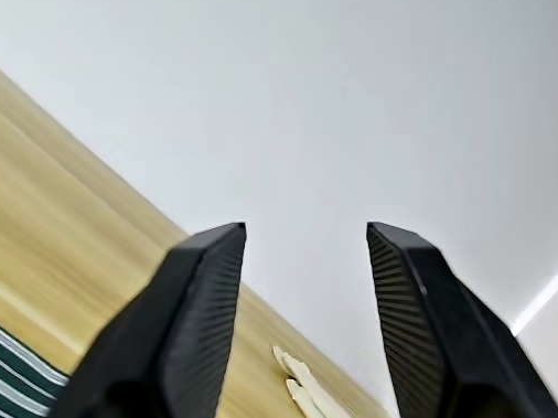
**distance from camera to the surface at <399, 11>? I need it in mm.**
roughly 649 mm

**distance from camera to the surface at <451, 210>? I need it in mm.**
roughly 755 mm

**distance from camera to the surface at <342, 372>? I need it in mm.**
roughly 781 mm

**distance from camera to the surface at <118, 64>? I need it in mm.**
roughly 577 mm

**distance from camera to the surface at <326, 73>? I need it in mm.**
roughly 646 mm

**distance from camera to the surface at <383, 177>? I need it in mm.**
roughly 710 mm

